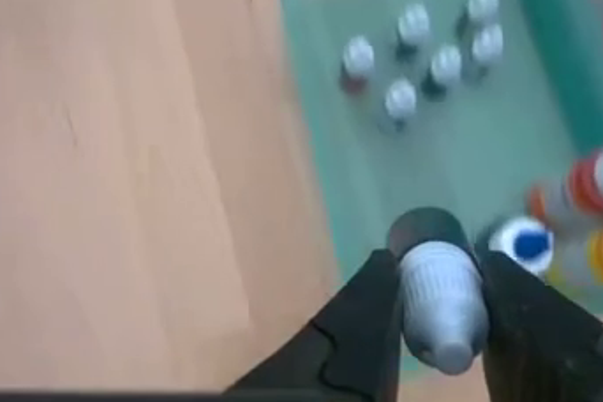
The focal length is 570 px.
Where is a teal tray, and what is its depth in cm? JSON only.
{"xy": [498, 138], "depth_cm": 38.4}
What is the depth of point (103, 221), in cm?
32.7
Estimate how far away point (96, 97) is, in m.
0.34
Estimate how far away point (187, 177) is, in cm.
34.2
